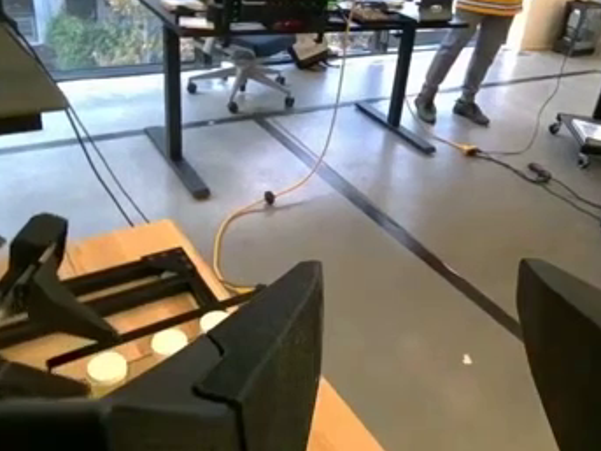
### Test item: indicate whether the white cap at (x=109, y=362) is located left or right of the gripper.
Easy: left.

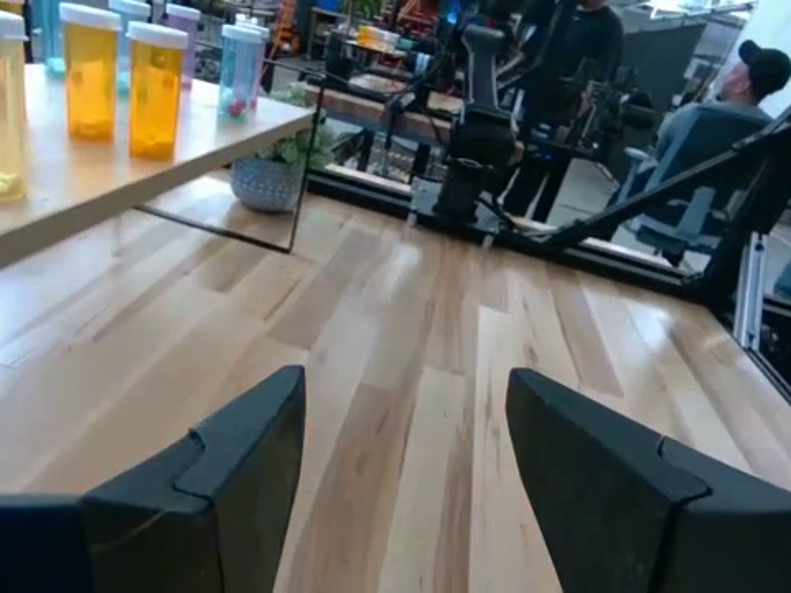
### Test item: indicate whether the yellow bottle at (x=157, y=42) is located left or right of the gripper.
Easy: left.

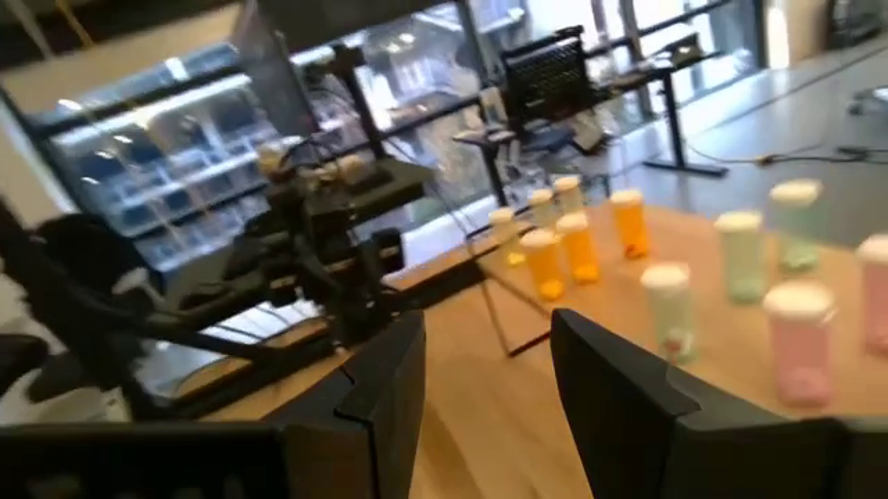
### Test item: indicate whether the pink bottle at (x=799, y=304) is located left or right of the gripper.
Easy: right.

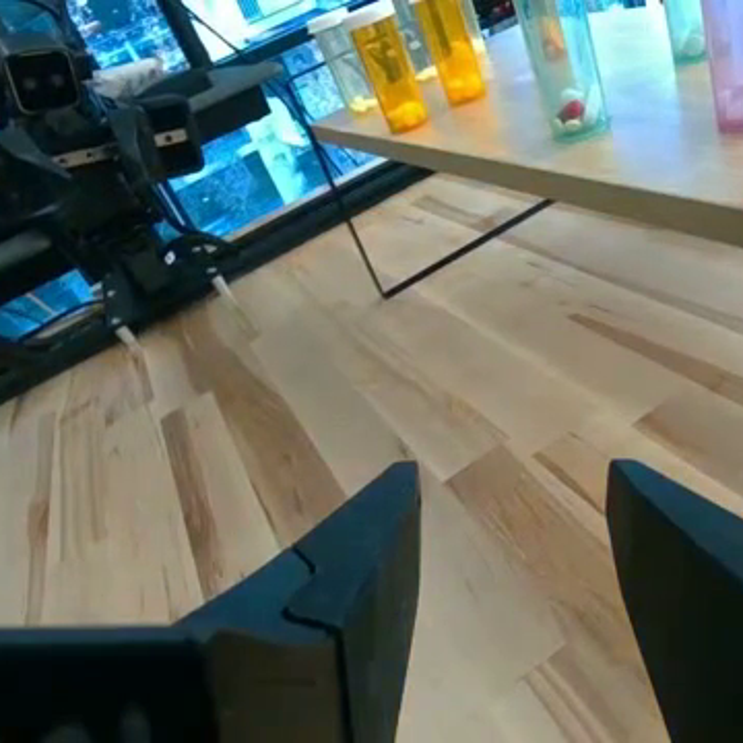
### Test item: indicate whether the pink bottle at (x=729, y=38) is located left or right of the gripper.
Easy: right.

